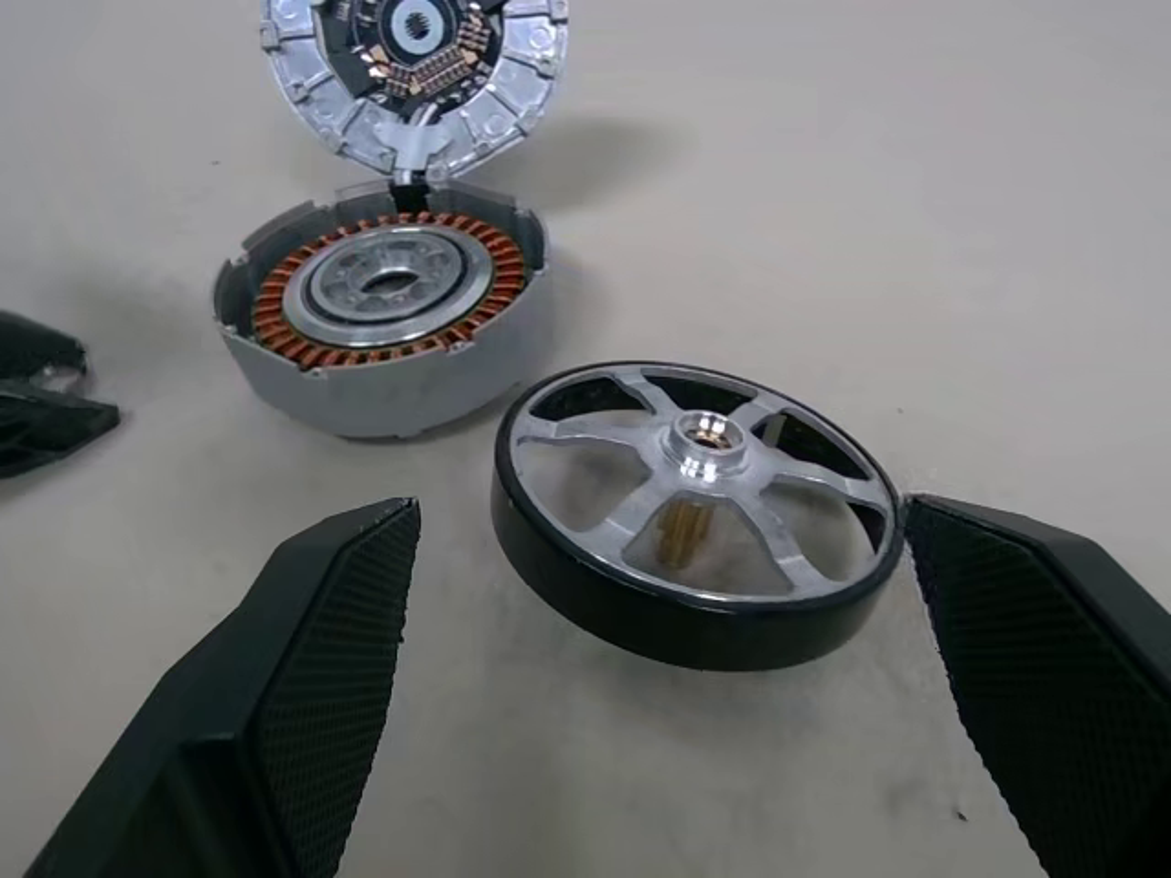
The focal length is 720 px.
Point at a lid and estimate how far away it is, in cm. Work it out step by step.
Location: (416, 90)
Endpoints: (284, 91), (551, 91)
Apparent span = 551 - 284 = 267 px
Actual span ≈ 8.3 cm
Distance = focal length * actual span / apparent span = 720 * 8.3 / 267 = 22.4 cm
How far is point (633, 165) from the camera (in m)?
0.274
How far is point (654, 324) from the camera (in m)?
0.215
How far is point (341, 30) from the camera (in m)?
0.221
